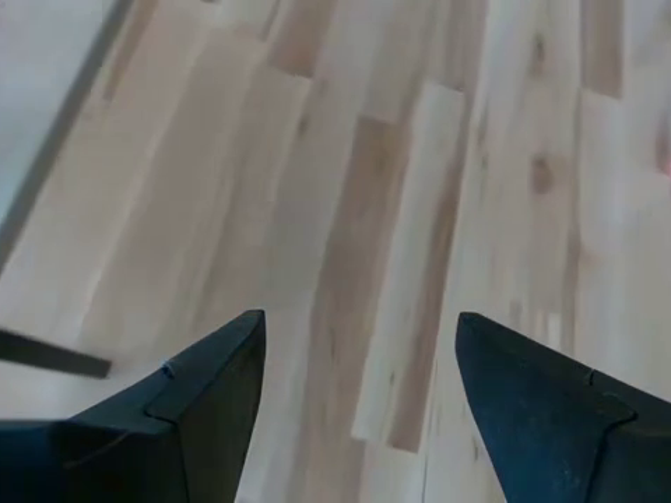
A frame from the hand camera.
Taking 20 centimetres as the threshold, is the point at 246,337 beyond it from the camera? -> No.
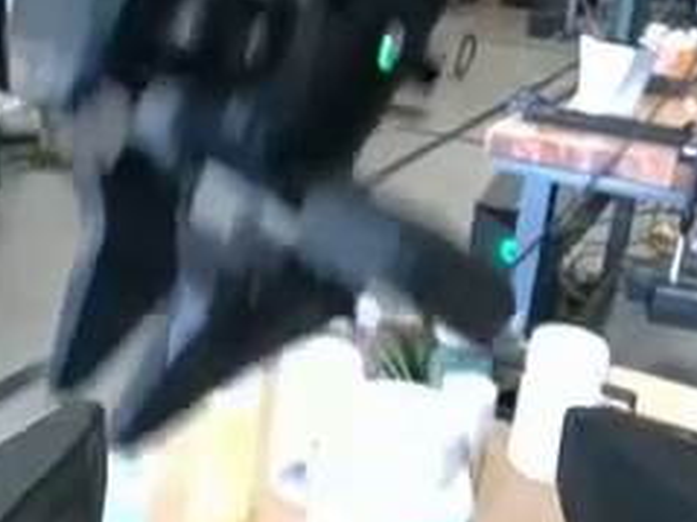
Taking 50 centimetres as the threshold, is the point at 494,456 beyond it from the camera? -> No.
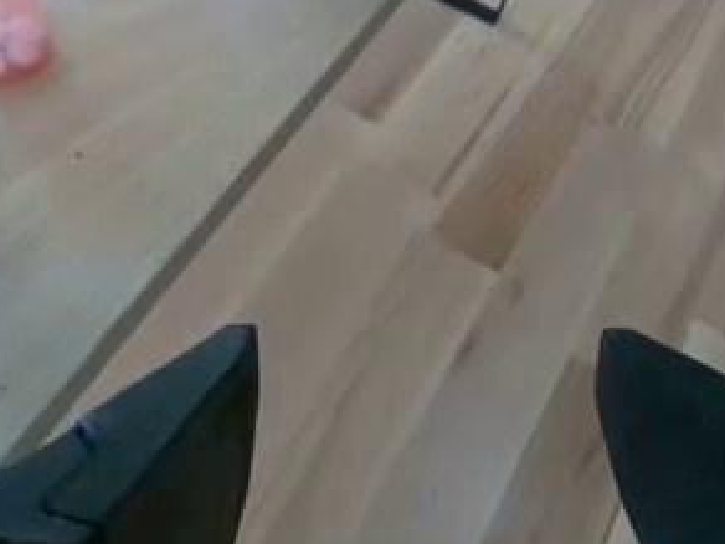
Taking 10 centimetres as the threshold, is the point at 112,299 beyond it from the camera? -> Yes.
